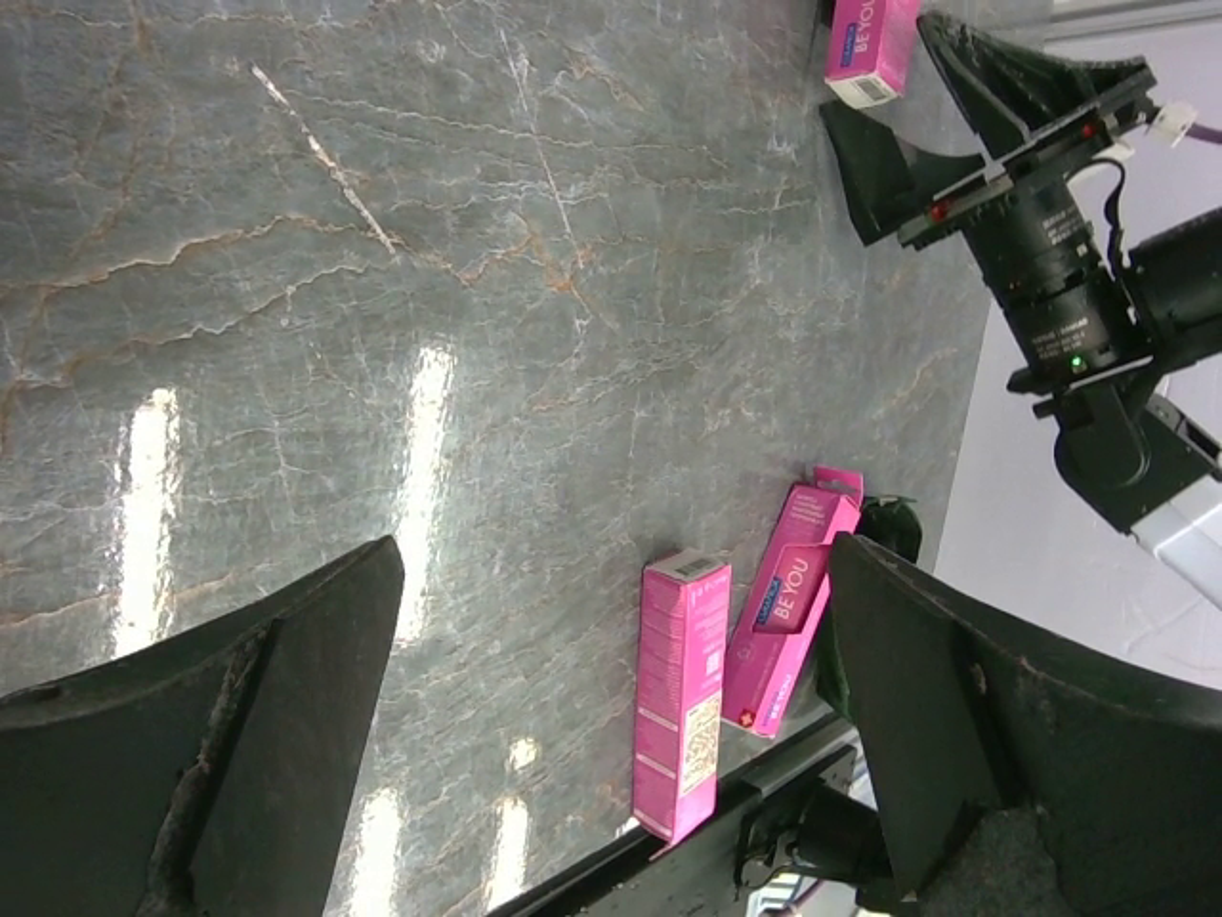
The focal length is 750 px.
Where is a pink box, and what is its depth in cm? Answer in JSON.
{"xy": [684, 587], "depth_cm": 37.4}
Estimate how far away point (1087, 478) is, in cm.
40.7
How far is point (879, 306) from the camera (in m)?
0.560
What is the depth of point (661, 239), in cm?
35.2
